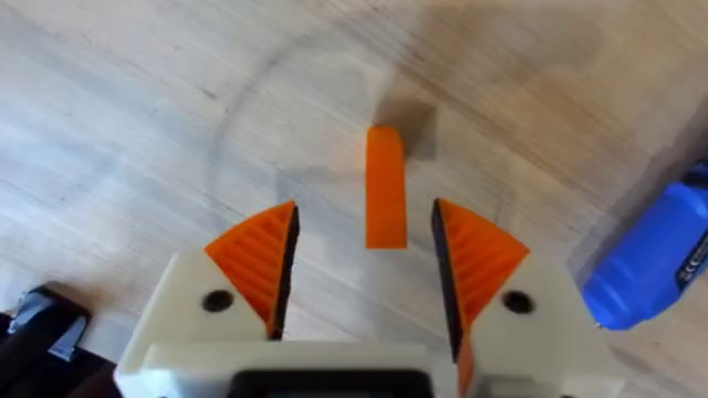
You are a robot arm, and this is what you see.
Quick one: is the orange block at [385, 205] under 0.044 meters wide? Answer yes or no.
Yes

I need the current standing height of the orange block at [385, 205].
0.088 meters

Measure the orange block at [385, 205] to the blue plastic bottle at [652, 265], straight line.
0.187 meters

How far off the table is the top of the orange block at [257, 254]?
0.175 meters

